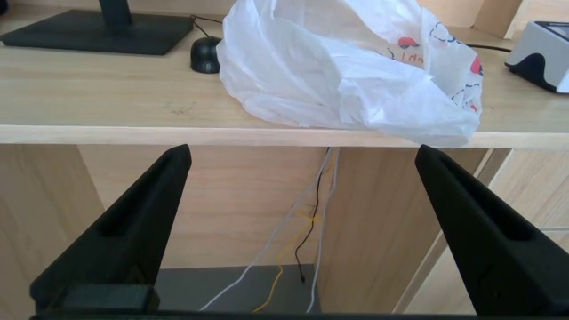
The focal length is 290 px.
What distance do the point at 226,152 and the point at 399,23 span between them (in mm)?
566

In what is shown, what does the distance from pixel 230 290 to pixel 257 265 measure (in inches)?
5.34

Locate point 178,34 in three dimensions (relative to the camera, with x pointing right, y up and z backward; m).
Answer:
(-0.167, 0.213, -0.462)

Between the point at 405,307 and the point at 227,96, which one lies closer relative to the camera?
the point at 227,96

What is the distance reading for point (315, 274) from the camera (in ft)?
3.653

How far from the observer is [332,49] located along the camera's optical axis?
178 millimetres

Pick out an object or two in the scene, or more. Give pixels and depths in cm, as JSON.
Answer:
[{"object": "bag", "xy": [356, 61], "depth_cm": 17.1}, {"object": "mouse", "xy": [204, 54], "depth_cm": 36.2}]

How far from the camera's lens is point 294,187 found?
0.925m

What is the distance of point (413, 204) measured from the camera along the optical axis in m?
0.463

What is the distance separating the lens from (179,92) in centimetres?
31.6

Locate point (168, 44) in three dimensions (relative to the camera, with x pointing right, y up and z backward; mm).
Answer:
(-167, 179, -424)

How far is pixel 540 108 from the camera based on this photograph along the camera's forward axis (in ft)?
1.080

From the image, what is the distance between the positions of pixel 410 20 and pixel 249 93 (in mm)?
265

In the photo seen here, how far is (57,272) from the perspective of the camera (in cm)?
6.7

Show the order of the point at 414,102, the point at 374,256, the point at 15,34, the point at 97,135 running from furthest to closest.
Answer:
the point at 374,256 → the point at 15,34 → the point at 97,135 → the point at 414,102

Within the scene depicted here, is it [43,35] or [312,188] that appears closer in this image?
[43,35]

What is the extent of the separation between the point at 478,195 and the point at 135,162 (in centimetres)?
88.2

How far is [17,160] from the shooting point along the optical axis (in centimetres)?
59.8
